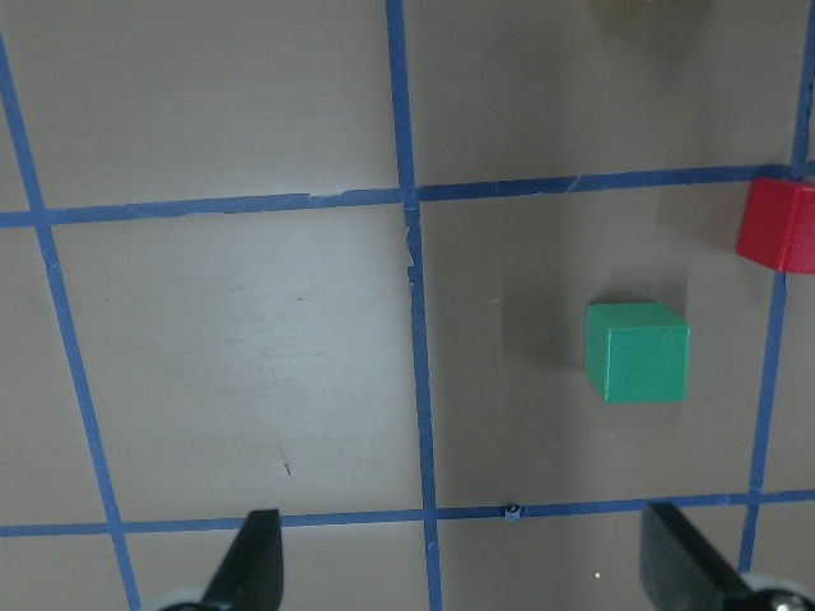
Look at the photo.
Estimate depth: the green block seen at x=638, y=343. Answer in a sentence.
From where the picture was taken, the green block seen at x=638, y=343 is about 0.350 m away.
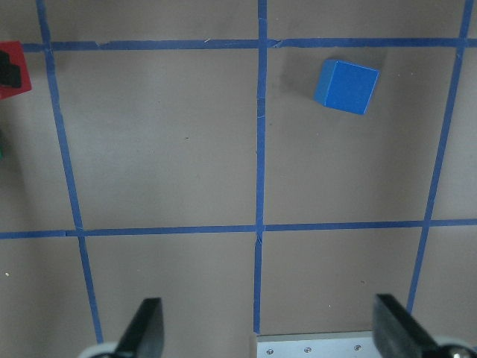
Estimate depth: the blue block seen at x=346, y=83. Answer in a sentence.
From where the picture was taken, the blue block seen at x=346, y=83 is about 0.371 m away.
